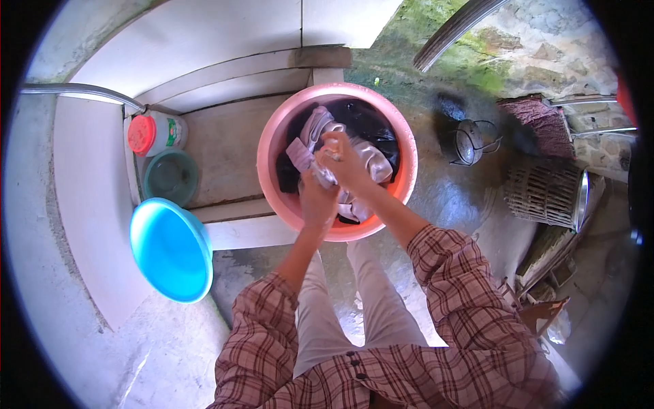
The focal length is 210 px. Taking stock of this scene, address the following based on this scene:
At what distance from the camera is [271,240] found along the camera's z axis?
2.242ft

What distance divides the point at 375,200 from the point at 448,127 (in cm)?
103.3

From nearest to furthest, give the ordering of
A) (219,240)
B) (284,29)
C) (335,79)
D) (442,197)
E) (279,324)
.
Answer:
(279,324) < (284,29) < (335,79) < (219,240) < (442,197)

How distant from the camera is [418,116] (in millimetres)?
1031

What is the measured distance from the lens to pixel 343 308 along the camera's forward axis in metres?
1.130

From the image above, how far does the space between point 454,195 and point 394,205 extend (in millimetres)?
1023

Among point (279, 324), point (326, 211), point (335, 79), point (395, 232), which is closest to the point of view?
point (279, 324)

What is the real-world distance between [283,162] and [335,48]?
16.09 inches

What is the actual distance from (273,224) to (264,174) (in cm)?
21.3

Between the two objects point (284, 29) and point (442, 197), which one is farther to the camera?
point (442, 197)

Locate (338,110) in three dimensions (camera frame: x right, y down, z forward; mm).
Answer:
(32, -205, 499)

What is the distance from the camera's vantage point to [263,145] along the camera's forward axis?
47.8 centimetres

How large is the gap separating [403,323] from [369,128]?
1.745ft

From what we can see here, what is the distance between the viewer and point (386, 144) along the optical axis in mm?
503

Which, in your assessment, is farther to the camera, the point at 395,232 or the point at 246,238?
the point at 246,238

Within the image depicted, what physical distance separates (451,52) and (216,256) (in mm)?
1489

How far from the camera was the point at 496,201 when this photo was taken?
1155mm

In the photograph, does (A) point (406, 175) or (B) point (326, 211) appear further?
(A) point (406, 175)

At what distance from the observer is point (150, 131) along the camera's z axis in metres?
0.507

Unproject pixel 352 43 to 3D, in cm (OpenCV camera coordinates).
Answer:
(8.8, -47.9, 55.1)

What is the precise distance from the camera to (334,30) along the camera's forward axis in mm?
462

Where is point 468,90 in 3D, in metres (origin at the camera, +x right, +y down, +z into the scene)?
(0.778, -0.551, 0.846)

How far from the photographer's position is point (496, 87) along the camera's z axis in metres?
0.710
